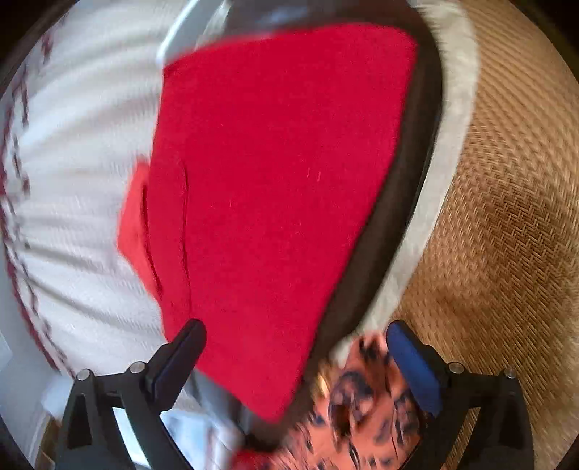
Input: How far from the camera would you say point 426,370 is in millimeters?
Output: About 64 mm.
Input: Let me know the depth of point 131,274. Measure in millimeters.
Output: About 756 mm.
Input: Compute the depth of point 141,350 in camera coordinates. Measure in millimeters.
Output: About 888 mm.
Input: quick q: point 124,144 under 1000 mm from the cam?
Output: Yes.
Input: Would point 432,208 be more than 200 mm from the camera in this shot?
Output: No.
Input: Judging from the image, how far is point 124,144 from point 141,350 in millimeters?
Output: About 986 mm.
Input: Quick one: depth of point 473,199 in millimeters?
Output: About 77 mm.
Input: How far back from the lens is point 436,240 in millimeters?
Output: About 104 mm.
